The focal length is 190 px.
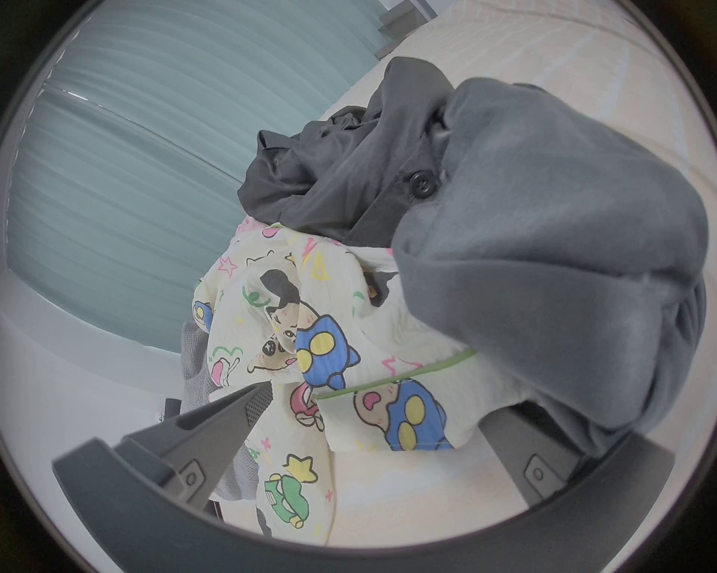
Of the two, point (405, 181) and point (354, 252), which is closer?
point (405, 181)

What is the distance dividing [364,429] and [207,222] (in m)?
1.448

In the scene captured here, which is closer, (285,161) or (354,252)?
(354,252)

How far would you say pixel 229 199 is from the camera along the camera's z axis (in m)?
1.024

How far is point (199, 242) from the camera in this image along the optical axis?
106.3 centimetres

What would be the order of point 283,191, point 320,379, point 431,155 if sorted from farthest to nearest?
point 283,191 > point 320,379 > point 431,155

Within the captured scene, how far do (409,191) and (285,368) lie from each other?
0.413 ft

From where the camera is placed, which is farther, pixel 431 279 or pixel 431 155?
pixel 431 155

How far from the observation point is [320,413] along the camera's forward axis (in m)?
0.107

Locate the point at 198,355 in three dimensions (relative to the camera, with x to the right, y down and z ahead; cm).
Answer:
(-22.4, 9.7, 21.4)

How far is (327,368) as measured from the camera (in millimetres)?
96

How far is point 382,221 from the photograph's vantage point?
0.097 meters

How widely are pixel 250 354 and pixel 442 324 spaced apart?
0.132 m

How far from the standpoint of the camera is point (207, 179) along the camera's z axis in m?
0.888

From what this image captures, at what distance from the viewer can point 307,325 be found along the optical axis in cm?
9.9

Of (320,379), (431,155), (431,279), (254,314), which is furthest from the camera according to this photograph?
(254,314)

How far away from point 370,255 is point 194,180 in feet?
4.545

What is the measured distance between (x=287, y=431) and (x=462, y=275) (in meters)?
0.124

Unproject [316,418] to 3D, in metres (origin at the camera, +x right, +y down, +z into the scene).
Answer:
(-0.026, 0.082, 0.105)

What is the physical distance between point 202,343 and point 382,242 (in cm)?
28.0

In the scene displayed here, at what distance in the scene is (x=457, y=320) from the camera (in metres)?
0.048

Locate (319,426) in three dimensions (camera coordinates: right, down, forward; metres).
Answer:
(-0.024, 0.087, 0.103)

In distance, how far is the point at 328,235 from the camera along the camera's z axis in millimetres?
114
